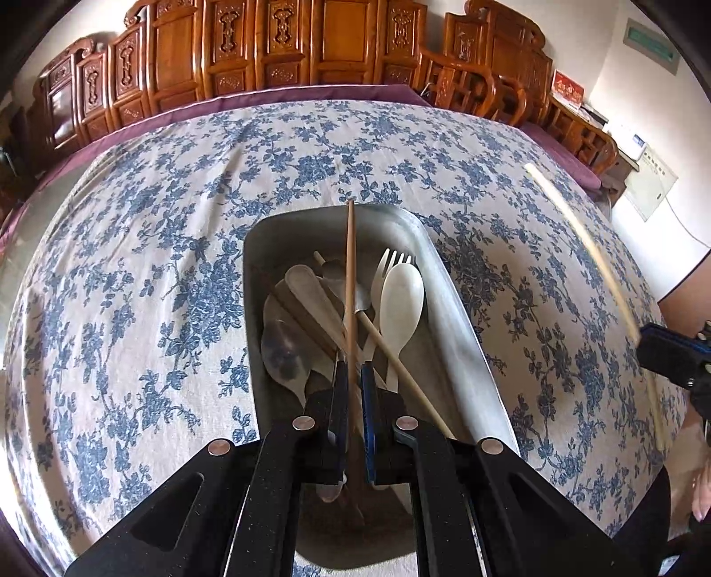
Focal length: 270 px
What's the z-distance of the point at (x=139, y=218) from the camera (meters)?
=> Close to 0.233m.
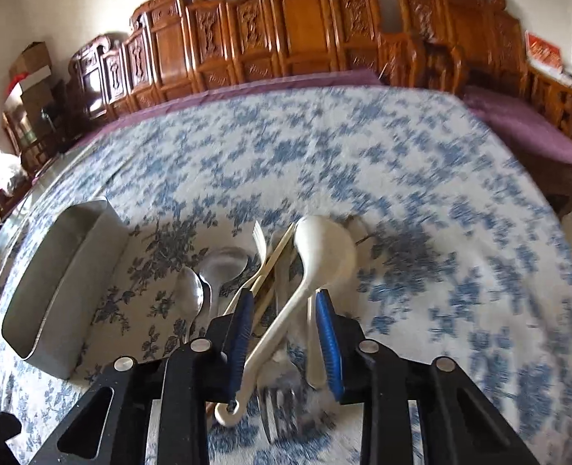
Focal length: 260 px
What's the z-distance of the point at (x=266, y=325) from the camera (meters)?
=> Close to 0.178m.
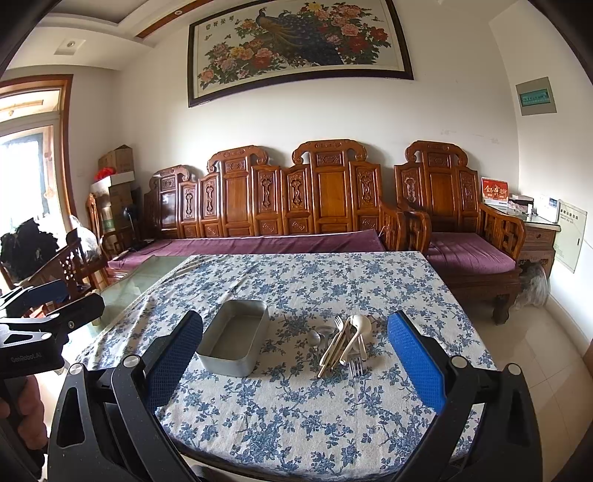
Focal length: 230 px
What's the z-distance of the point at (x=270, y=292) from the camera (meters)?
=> Close to 0.693m.
